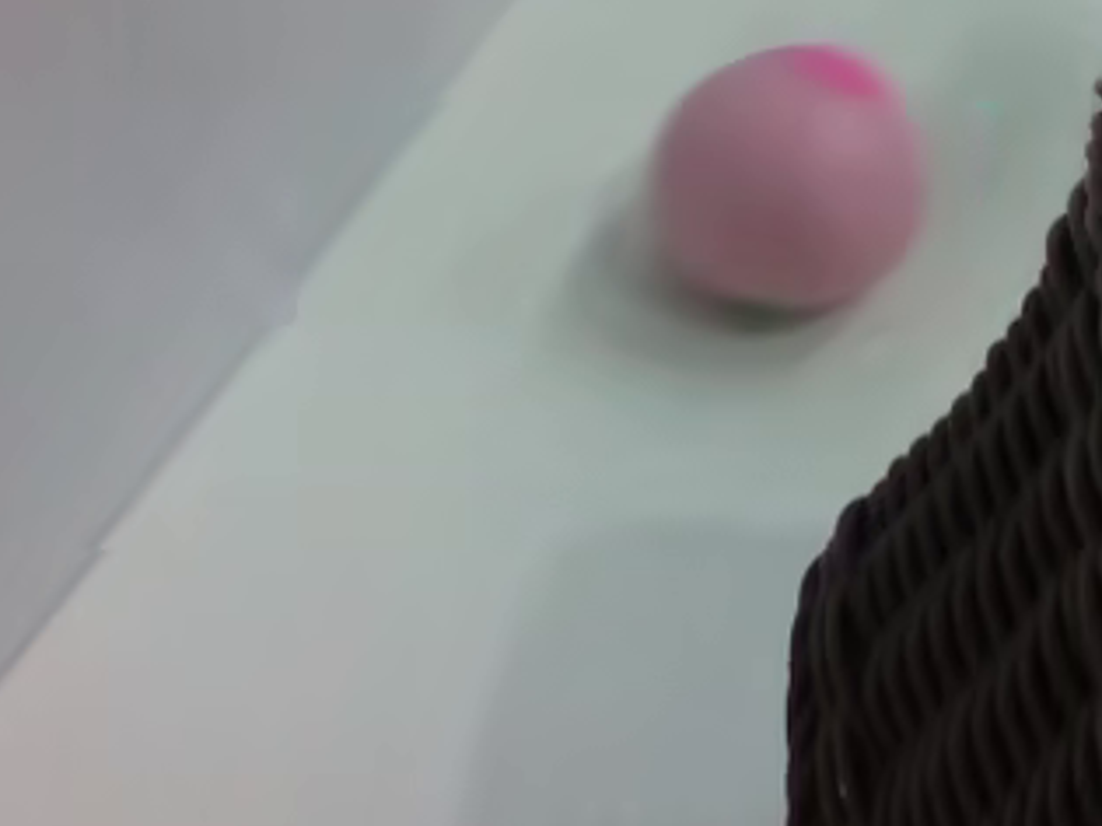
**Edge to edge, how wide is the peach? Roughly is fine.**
7 cm

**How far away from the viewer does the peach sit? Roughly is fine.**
48 cm

